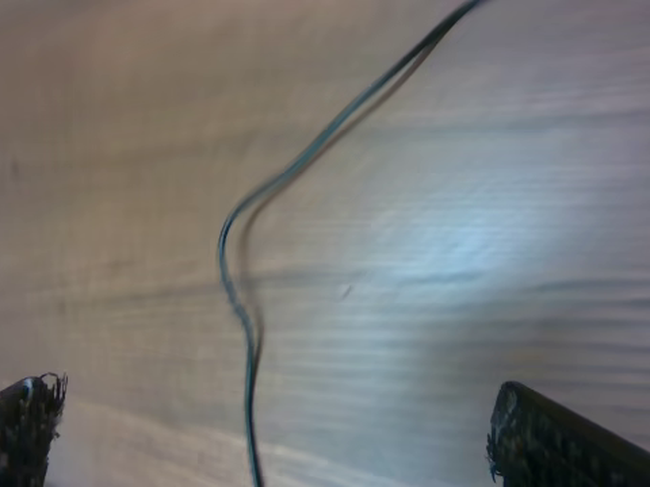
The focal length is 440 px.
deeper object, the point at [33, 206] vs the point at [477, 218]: the point at [33, 206]
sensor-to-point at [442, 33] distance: 11 inches
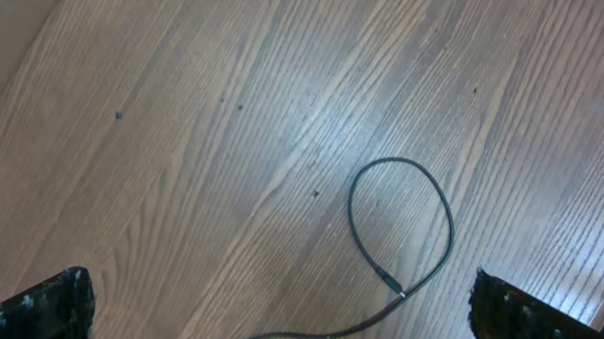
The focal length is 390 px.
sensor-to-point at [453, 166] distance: 17 inches
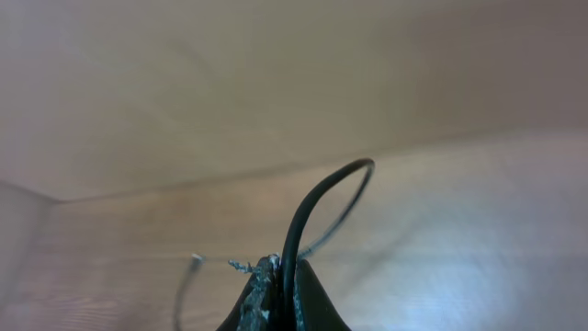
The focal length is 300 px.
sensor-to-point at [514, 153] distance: 15 inches
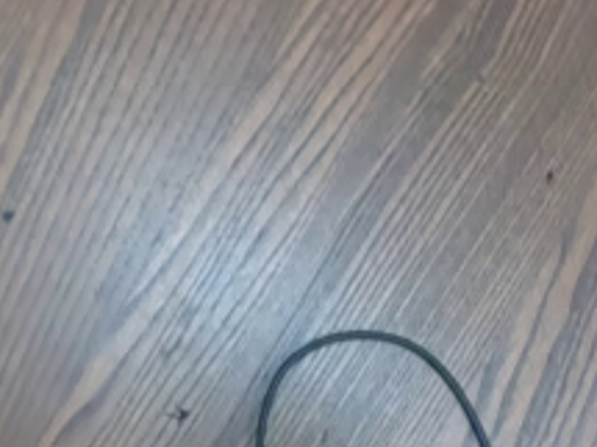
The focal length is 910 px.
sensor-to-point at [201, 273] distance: 18 inches
